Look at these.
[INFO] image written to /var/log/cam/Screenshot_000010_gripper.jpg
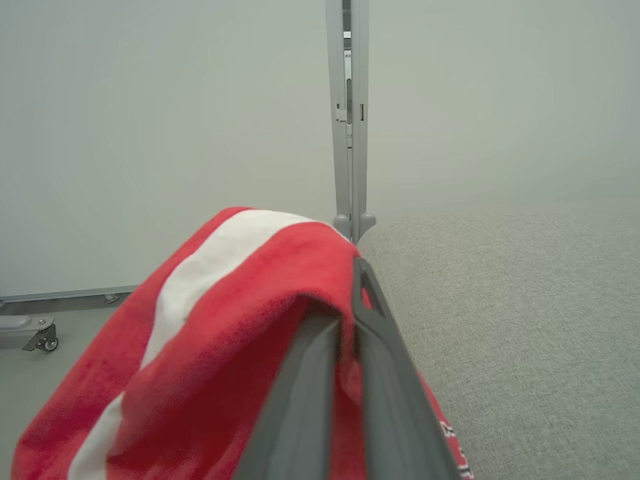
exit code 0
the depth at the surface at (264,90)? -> Around 70.1 centimeters.
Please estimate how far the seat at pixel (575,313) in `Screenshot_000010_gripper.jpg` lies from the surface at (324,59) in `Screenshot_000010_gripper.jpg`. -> Around 63.6 centimeters.
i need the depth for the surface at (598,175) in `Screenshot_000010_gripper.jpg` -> Around 81.1 centimeters.
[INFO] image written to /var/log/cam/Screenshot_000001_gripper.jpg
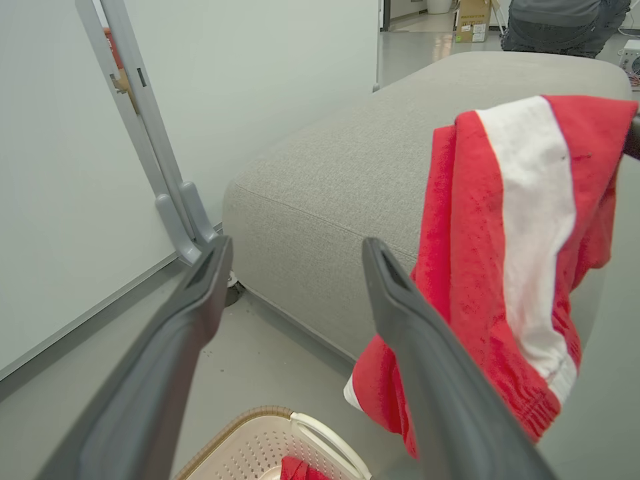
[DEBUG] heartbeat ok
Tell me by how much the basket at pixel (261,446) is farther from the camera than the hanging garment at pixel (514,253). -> Around 29.8 centimeters.
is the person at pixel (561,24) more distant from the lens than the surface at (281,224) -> Yes.
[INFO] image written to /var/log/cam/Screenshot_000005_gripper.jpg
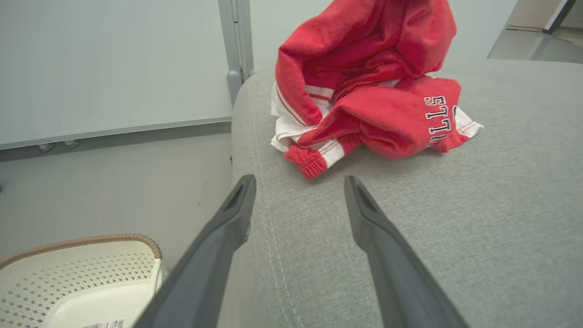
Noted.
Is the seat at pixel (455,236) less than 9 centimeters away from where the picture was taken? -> No.
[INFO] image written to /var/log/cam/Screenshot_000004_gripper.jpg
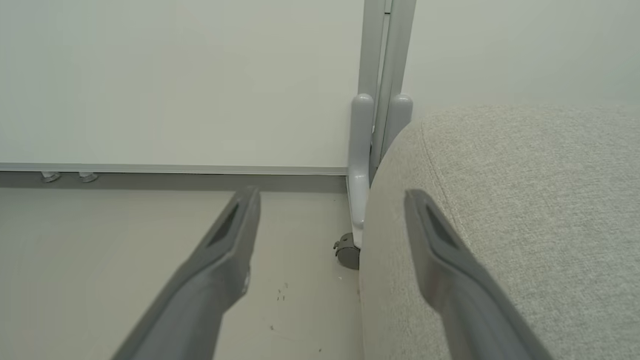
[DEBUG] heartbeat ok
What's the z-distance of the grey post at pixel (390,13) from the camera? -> Around 56.5 centimeters.
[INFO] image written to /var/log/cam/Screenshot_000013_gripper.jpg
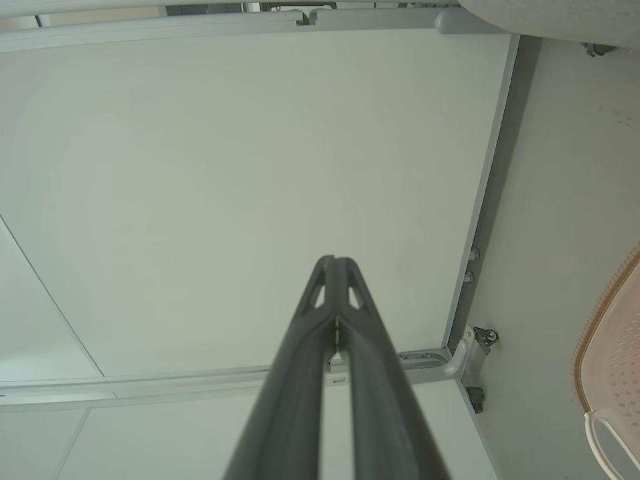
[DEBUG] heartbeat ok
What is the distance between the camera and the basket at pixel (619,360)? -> Around 42.2 centimeters.
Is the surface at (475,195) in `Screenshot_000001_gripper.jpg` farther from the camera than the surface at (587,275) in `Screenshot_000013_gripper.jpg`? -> No.
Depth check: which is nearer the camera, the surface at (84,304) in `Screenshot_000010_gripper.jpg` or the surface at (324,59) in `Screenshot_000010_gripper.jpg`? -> The surface at (324,59) in `Screenshot_000010_gripper.jpg`.
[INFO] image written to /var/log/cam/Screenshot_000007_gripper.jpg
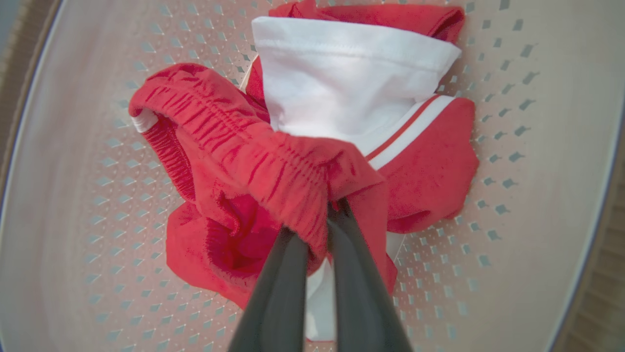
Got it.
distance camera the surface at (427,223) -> Around 16.1 centimeters.
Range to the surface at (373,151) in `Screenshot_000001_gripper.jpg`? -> Around 52.6 centimeters.
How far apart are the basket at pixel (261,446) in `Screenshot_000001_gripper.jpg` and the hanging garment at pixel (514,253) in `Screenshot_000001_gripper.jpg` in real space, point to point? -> Around 44.5 centimeters.
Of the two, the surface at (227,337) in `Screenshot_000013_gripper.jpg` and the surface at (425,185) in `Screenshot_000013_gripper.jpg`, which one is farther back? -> The surface at (227,337) in `Screenshot_000013_gripper.jpg`.
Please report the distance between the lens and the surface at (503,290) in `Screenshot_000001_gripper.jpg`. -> Around 15.2 centimeters.
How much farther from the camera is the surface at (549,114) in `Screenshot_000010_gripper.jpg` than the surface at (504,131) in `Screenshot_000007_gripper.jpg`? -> 60.5 centimeters.
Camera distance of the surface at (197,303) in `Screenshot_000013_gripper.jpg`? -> Around 95.5 centimeters.
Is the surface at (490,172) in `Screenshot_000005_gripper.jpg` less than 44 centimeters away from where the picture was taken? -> Yes.
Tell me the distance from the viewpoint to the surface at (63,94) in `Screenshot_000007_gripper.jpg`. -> Around 11.2 centimeters.
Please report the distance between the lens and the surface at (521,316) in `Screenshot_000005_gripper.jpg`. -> Around 14.6 centimeters.
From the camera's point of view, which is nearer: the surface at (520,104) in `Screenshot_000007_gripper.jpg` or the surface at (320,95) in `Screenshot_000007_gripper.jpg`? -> The surface at (520,104) in `Screenshot_000007_gripper.jpg`.
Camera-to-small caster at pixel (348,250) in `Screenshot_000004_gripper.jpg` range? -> Around 61.0 centimeters.
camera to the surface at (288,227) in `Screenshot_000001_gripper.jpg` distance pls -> Around 48.0 centimeters.
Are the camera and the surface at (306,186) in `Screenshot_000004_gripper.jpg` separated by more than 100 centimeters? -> No.
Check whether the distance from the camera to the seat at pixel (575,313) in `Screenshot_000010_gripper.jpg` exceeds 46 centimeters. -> No.
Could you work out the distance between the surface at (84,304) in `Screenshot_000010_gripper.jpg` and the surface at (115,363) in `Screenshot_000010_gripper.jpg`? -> Around 106.4 centimeters.
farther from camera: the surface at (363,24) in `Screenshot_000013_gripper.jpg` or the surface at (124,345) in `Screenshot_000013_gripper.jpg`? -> The surface at (124,345) in `Screenshot_000013_gripper.jpg`.
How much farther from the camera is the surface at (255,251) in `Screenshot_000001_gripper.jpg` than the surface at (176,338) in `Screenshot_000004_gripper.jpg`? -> 48.0 centimeters.
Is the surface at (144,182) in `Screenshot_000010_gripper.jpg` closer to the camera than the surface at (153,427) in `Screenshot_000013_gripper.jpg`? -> Yes.
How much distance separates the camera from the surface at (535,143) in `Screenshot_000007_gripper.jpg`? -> Around 10.9 centimeters.
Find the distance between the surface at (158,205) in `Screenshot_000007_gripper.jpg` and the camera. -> Around 18.1 centimeters.
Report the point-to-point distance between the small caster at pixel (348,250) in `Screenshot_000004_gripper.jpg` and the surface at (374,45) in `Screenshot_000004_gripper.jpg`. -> Around 34.3 centimeters.
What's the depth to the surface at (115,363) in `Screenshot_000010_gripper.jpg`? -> Around 12.9 centimeters.
